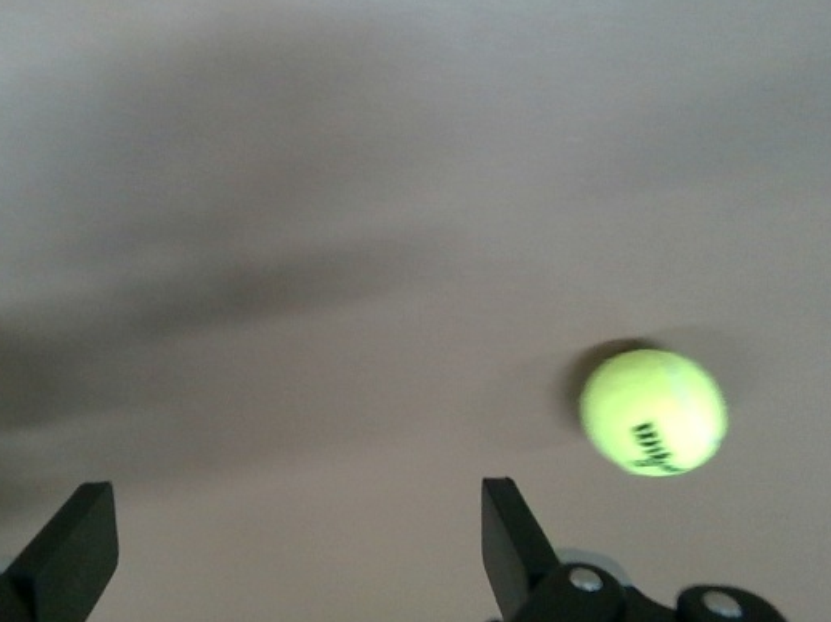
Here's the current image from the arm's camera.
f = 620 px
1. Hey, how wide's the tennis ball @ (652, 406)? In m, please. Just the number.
0.073
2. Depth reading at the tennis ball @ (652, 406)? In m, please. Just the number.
0.313
